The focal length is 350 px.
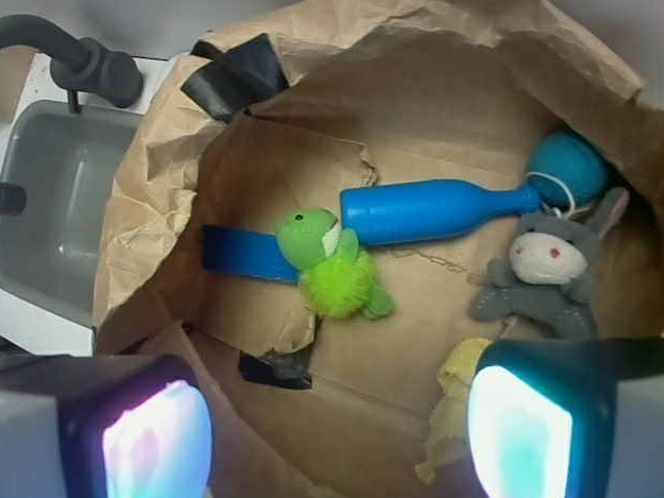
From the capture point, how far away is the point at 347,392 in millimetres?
221

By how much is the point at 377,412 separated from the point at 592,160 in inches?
7.23

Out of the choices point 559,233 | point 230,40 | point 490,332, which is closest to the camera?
point 230,40

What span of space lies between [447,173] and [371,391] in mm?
144

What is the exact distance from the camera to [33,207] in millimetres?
338

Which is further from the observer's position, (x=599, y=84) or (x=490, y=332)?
(x=490, y=332)

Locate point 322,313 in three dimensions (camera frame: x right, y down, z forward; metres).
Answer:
(-0.005, 0.035, 0.189)

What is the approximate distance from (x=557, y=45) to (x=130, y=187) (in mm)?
185

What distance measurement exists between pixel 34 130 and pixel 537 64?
0.42m

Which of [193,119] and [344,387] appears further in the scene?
[344,387]

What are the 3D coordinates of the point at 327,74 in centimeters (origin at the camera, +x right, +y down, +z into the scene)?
(-0.2, -10.0, 19.9)

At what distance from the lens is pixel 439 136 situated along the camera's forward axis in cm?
21.9

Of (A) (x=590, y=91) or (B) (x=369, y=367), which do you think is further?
(B) (x=369, y=367)

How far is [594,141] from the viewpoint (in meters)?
0.16

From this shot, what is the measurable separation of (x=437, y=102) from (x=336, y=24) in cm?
9.1

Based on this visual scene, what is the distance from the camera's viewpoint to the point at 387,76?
20.1 cm

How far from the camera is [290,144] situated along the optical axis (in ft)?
0.77

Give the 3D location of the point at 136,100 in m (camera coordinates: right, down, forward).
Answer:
(-0.168, -0.128, 0.287)

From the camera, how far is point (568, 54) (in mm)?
133

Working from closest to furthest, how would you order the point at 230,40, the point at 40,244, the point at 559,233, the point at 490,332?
the point at 230,40 → the point at 559,233 → the point at 490,332 → the point at 40,244

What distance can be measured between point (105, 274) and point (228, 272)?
0.10 meters

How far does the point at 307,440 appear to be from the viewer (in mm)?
194

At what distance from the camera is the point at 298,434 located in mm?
194
